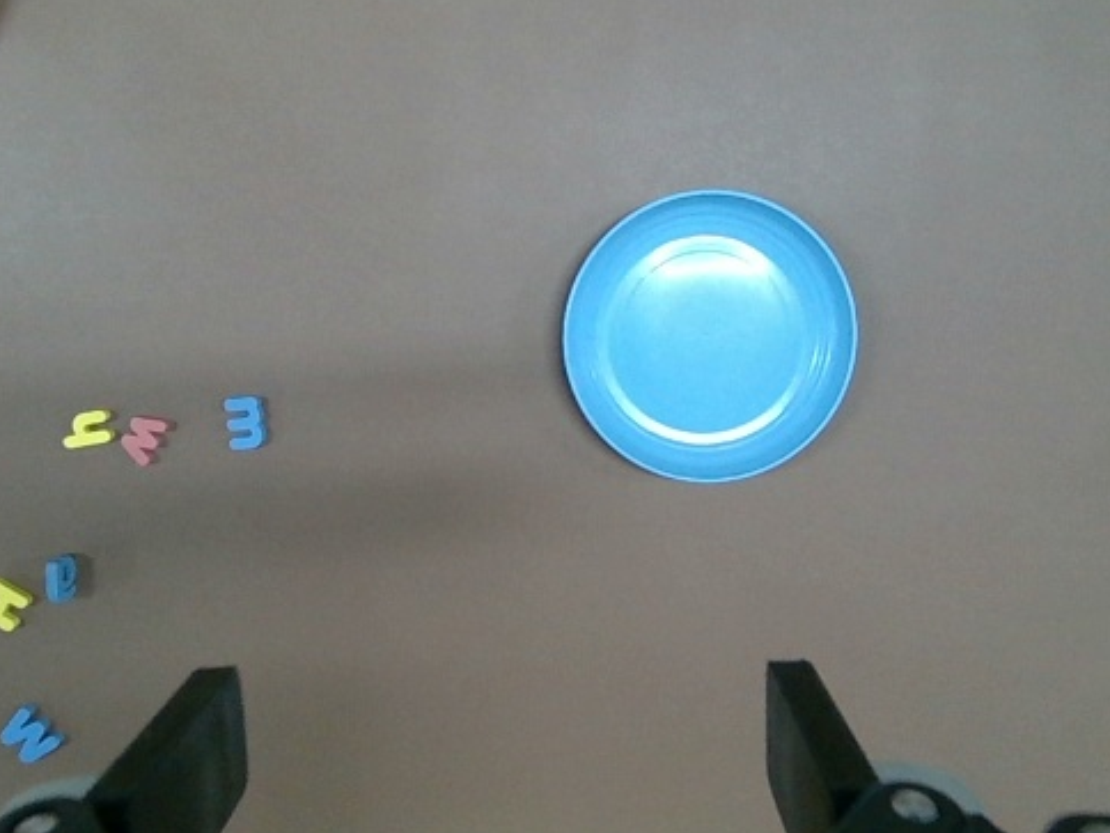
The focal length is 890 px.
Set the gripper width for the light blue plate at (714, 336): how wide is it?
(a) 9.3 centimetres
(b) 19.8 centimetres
b
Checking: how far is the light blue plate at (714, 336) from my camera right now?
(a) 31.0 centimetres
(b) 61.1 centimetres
b
